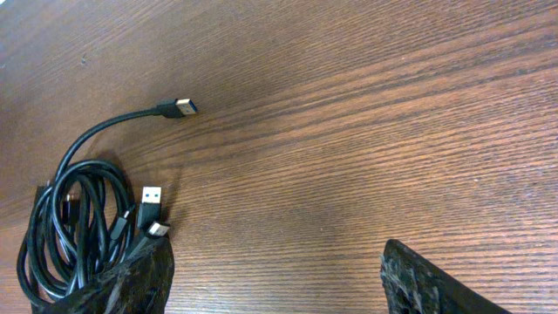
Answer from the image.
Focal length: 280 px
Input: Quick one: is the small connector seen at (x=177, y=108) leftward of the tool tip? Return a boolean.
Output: true
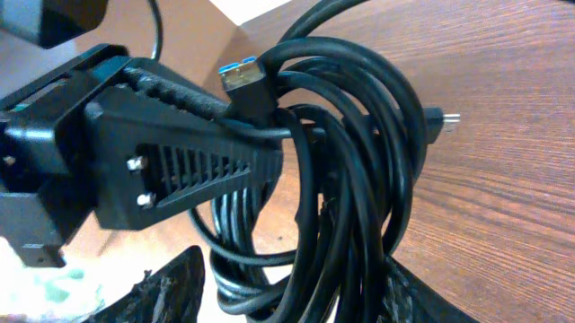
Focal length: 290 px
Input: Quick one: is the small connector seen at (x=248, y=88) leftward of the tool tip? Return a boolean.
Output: true
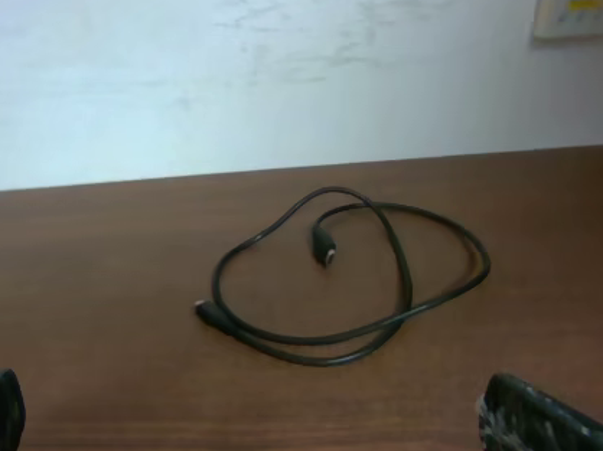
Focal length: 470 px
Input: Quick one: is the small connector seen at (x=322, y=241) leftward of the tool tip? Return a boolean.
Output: false
